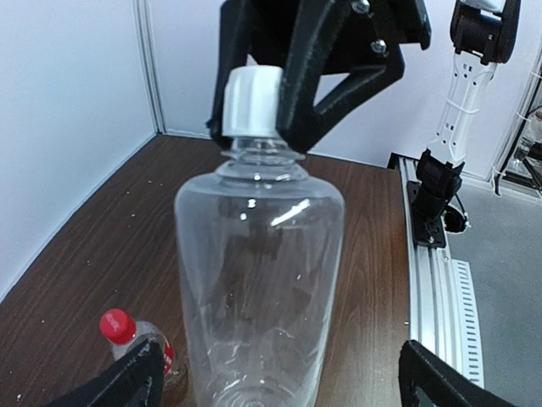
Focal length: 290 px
<question>lateral offset of the white cap @ (251,97) from the end effector's fingertips. (Unit: mm) Reply in plain English.</question>
<answer>Just about 10 millimeters to the left.</answer>
<question>lateral offset of the bottle @ (260,224) from the end effector's fingertips. (Unit: mm) Reply in plain English.</question>
<answer>Just about 7 millimeters to the left.</answer>
<question>lateral offset of the red cap @ (117,326) from the end effector's fingertips. (Unit: mm) Reply in plain English.</question>
<answer>Just about 142 millimeters to the left.</answer>
<question>Project the fingertip-to-white cap @ (251,97) vector onto the approach axis: how long is it in mm? Reply in plain English.</question>
<answer>The white cap @ (251,97): 33 millimeters.</answer>
